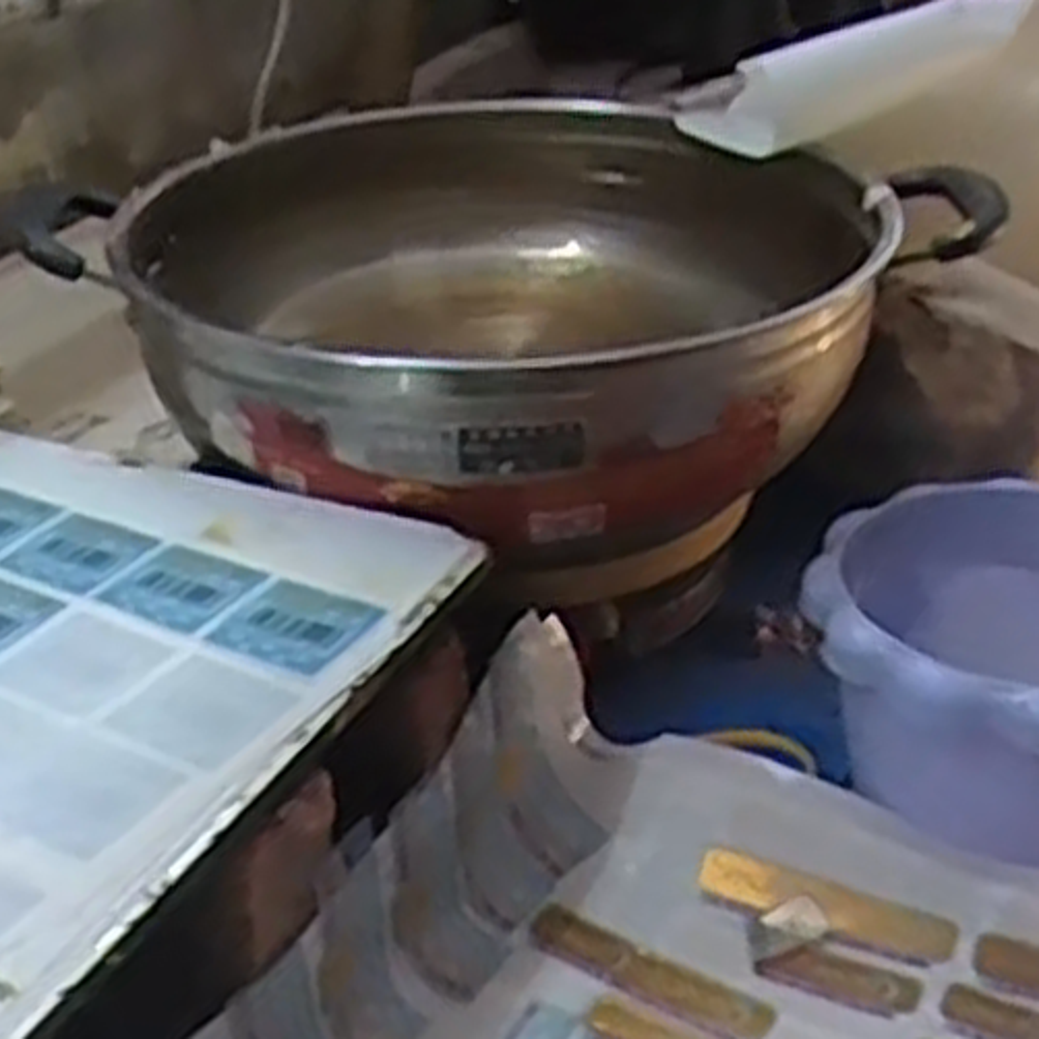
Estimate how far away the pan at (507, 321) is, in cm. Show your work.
Edges: (14, 229), (847, 395)
Actual size ≈ 37.4 cm
Size in pixels = √((847 − 14)² + (395 − 229)²) = 849 px
Focal length ≈ 1610 px
Distance = focal length × actual size / size in pixels = 1610 × 37.4 / 849 = 70.9 cm
